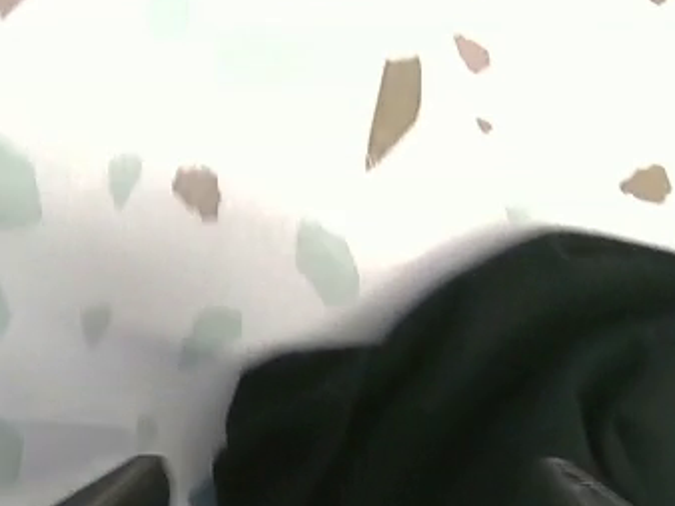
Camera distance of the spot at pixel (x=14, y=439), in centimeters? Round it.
15 centimeters
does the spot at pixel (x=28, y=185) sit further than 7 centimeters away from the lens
yes
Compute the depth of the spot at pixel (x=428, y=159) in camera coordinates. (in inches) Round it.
7 inches
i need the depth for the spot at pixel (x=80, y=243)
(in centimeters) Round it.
15 centimeters
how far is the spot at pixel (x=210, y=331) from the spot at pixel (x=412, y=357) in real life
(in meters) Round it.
0.04 meters
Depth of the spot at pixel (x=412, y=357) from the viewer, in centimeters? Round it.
17 centimeters
